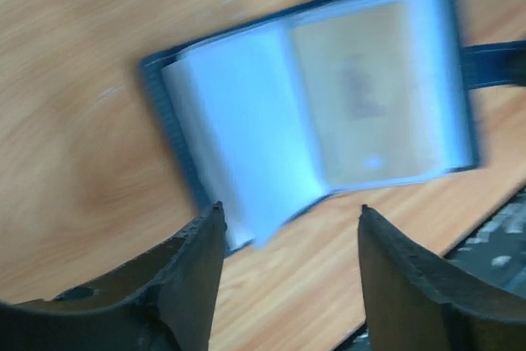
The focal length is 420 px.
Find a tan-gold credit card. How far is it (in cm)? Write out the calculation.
Pixel: (355, 45)
Opposite edges: (348, 14), (388, 179)
Span in pixels = √((388 − 348)² + (179 − 14)²) = 170 px
Real span ≈ 8.5 cm
Depth = focal length × real span / span in pixels = 420 × 8.5 / 170 = 21.0 cm
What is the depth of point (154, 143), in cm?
19.1
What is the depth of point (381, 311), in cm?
11.2
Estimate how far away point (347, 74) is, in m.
0.203
